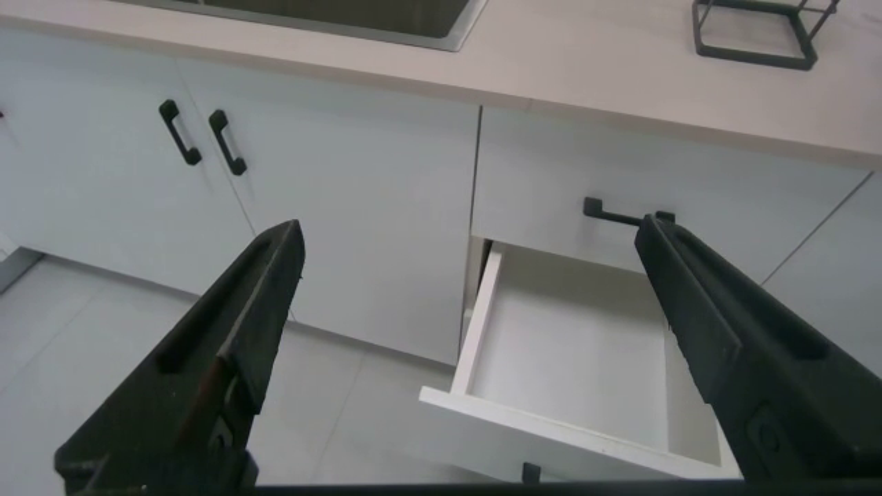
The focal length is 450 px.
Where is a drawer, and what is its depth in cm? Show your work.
Pixel: (749, 199)
Edges: (476, 172), (810, 232)
Apparent size = sqrt((810 - 476)^2 + (232 - 172)^2) = 339 px
True size: about 36.0 cm
Depth = focal length * true size / apparent size = 450 * 36.0 / 339 = 47.8 cm
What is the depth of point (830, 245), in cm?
47.0
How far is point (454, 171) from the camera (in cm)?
53.4
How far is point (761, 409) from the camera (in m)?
0.08
